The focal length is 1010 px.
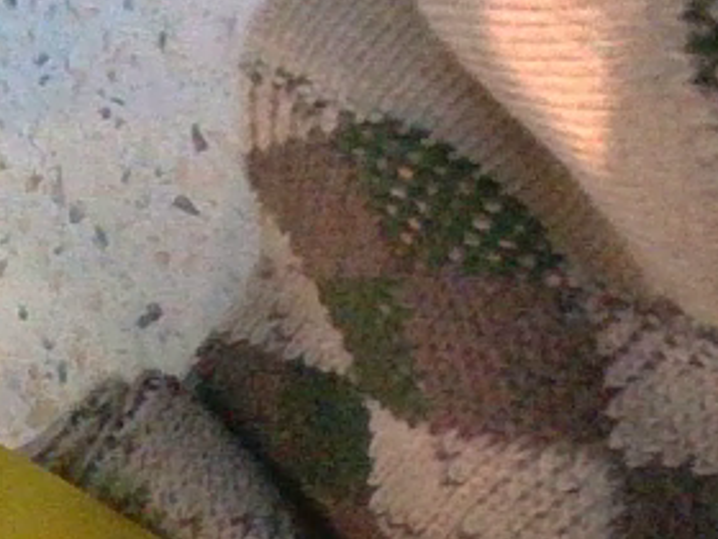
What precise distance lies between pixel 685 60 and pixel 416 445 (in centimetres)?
3.5

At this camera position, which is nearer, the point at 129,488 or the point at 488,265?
the point at 488,265

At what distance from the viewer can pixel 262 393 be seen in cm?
9.3

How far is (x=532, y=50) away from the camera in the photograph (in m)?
0.068

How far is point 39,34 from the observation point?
12.9cm

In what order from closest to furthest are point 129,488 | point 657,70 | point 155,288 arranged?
point 657,70, point 129,488, point 155,288

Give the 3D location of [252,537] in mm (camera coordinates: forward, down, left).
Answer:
(91, 25, 10)

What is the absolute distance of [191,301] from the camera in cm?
11.7

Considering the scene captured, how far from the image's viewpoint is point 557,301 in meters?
0.072

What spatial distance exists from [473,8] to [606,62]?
11 millimetres

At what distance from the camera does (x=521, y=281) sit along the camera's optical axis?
0.073 meters

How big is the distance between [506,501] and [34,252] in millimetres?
80

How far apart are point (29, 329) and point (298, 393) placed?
0.059 metres

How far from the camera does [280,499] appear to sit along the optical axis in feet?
0.303

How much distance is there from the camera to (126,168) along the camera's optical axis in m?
0.122

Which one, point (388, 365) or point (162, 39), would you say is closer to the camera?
point (388, 365)

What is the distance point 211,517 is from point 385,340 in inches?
1.07

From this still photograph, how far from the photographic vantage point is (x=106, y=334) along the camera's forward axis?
0.125m

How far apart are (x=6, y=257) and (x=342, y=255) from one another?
0.071 m

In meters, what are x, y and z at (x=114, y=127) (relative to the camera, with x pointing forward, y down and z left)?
(0.123, -0.016, 0.029)

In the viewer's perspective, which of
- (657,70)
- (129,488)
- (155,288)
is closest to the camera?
(657,70)

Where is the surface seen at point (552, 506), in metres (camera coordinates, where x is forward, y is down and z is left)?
(0.073, 0.018, -0.014)

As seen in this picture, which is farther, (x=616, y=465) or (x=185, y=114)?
(x=185, y=114)
